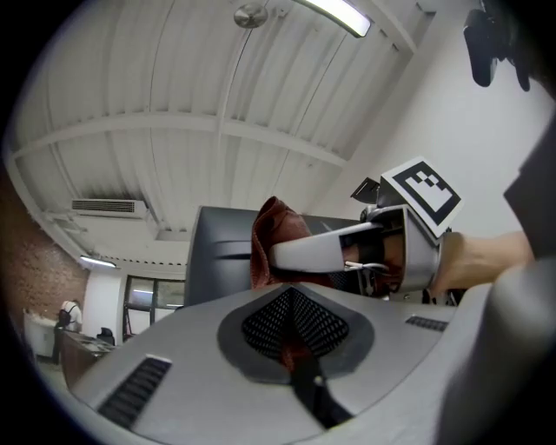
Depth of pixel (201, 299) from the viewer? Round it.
about 13 cm

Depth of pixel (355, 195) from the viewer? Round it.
about 51 cm

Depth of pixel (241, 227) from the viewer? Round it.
about 23 cm

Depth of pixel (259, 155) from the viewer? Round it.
about 135 cm

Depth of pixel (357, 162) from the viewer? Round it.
about 133 cm

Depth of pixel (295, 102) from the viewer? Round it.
about 100 cm

